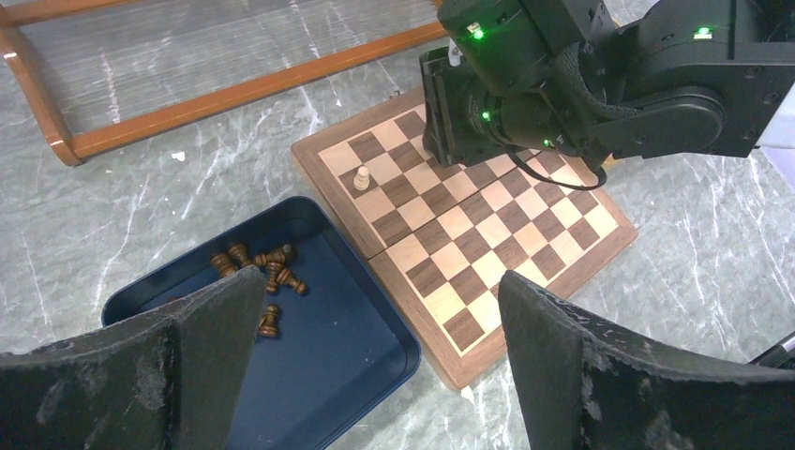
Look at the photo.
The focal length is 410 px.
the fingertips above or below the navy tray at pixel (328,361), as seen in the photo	Above.
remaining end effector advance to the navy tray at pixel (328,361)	0.06 m.
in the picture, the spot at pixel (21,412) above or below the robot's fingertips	Below.
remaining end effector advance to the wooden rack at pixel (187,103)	0.27 m.
